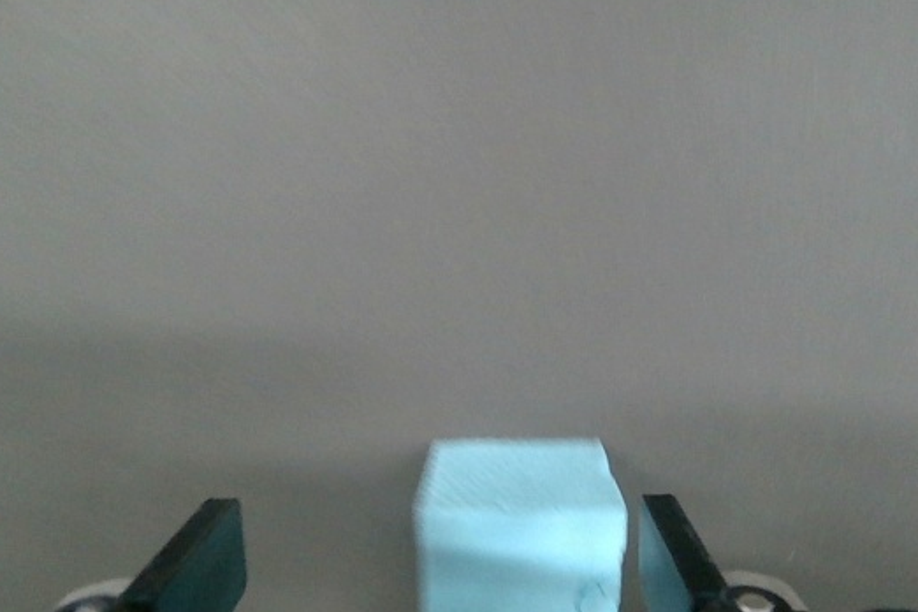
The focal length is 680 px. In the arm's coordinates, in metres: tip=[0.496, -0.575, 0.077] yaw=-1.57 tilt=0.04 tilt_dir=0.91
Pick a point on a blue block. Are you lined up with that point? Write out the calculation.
Blue block: pixel (507, 567)
Where the gripper would land: (460, 469)
Offset right in the image ≈ 0.014 m
Offset up in the image ≈ -0.021 m
Image right, in the arm's axes = (cos(yaw), sin(yaw)) = (cos(-1.57), sin(-1.57)) = (0.001, -1.000)
Image up, in the arm's axes = (-sin(yaw), cos(yaw)) = (1.000, 0.001)
Move = offset right · image right + offset up · image up = 0.014 · (0.001, -1.000) + (-0.021) · (1.000, 0.001) = (-0.021, -0.014) m
Goal = tip + move = (0.496, -0.575) + (-0.021, -0.014) = (0.475, -0.589) m
Length of the move = √((-0.021)² + (-0.014)²) = 0.025 m
Lined up (within 0.02 m)? 0.025 ≥ 0.02, so no
